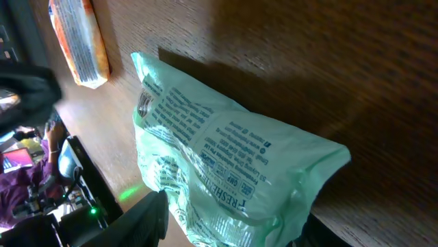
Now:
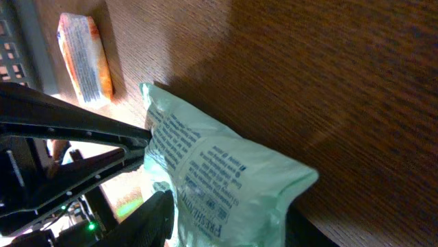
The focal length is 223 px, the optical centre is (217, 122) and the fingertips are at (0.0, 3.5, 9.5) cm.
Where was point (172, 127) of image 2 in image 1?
[177, 103]
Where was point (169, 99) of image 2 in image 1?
[167, 71]
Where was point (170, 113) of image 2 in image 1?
[171, 87]
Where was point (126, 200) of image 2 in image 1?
[127, 183]
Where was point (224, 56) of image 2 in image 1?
[227, 18]
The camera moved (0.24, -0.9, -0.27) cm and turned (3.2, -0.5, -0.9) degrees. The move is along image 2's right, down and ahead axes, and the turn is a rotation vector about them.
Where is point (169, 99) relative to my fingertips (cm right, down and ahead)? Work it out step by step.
Same point in image 1: (167, 71)
Lens distortion: small
Corrected for the turn = (167, 71) rotated by (-3.2, 0.5, 0.9) degrees = (170, 83)
Disparity in y = 83 − 99 = -16 px
Pixels from centre = 83 − 122 = -39 px
Depth = (focal length × move down − pixels from centre × move ahead) ÷ disparity = (223 × (-0.9) − (-39) × (-0.27)) ÷ (-16) = (-200.7 − 10.53) ÷ (-16) = -211.23 ÷ (-16) = 13.2 cm
Right of the camera = (x − centre x) × depth ÷ focal length = (169 − 217) × 13.2 ÷ 223 = -2.8 cm
Down from the camera = (y − centre y) × depth ÷ focal length = (99 − 122) × 13.2 ÷ 223 = -1.4 cm
From the fingertips = (right, down, depth) − fingertips = (-2.8, -1.4, 13.2) − (0.0, 3.5, 9.5) = (-2.8, -4.9, 3.7) cm
Between the fingers? no
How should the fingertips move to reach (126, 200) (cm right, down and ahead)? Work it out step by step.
Same point in image 1: (127, 183)
Lens distortion: small
Corrected for the turn = (127, 183) rotated by (-3.2, 0.5, 0.9) degrees = (127, 195)
Disparity in y = 195 − 200 = -5 px, too small to triangulate
Depth by eye ≈ 30.0 cm
Right of the camera = (x − centre x) × depth ÷ focal length = (126 − 217) × 30.0 ÷ 223 = -12.2 cm
Down from the camera = (y − centre y) × depth ÷ focal length = (200 − 122) × 30.0 ÷ 223 = 10.5 cm
From the fingertips = (right, down, depth) − fingertips = (-12.2, 10.5, 30.0) − (0.0, 3.5, 9.5) = (-12.2, 7.0, 20.5) cm
Between the fingers? no
